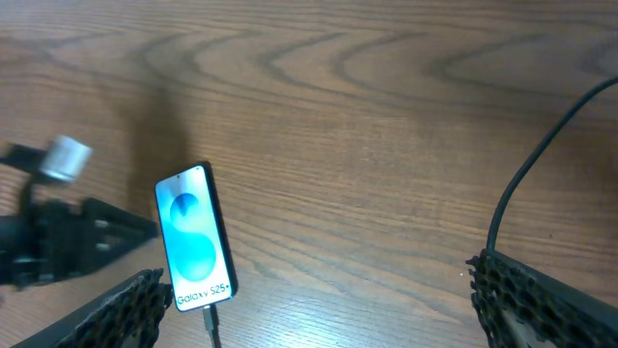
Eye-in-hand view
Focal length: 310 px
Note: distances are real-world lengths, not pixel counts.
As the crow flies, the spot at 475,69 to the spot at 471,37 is 3.6 cm.
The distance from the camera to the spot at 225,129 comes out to 38.2 cm.
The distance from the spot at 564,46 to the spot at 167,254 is 46.8 cm.
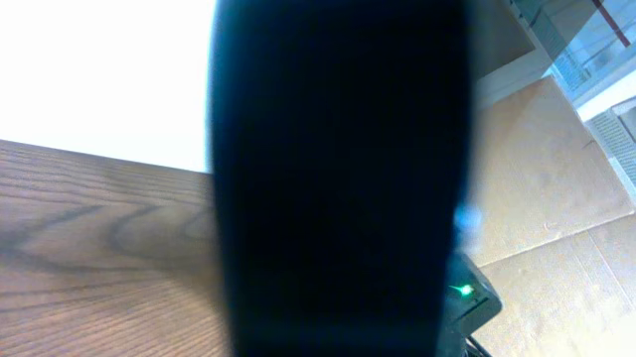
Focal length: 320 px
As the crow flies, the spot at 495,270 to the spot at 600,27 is 264.5 cm.
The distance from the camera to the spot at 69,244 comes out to 30.6 cm.
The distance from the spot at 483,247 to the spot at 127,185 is 86.7 cm.
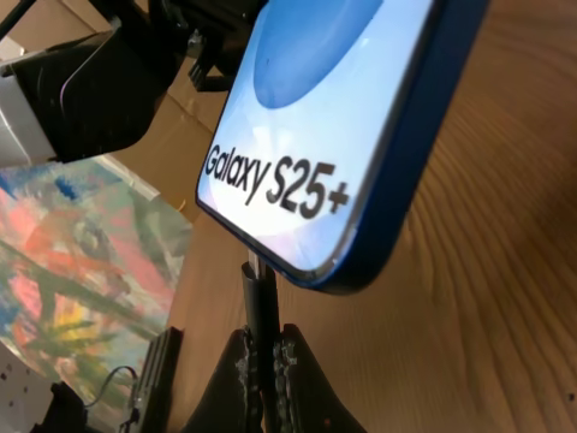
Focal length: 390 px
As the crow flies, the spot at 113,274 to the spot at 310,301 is 80.0 cm.
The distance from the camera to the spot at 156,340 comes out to 61.2 cm.
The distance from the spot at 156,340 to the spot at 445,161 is 49.3 cm.
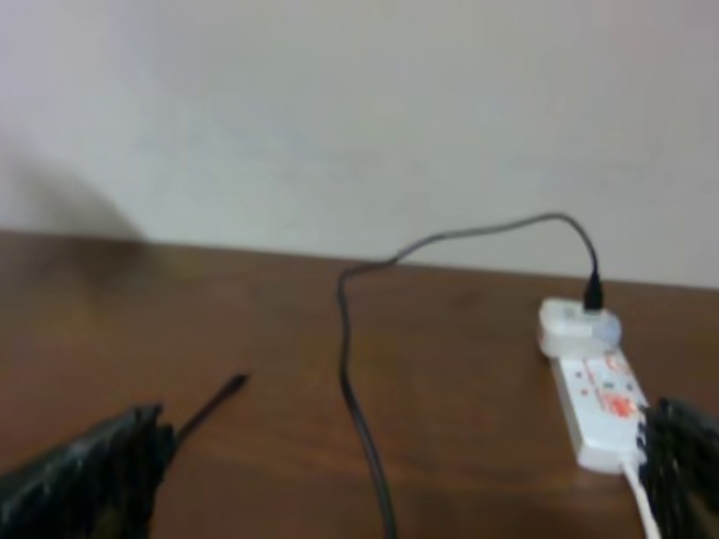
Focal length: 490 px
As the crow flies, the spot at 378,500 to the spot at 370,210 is 38.5 cm.
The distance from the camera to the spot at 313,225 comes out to 65.5 cm.
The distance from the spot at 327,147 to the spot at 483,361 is 32.4 cm.
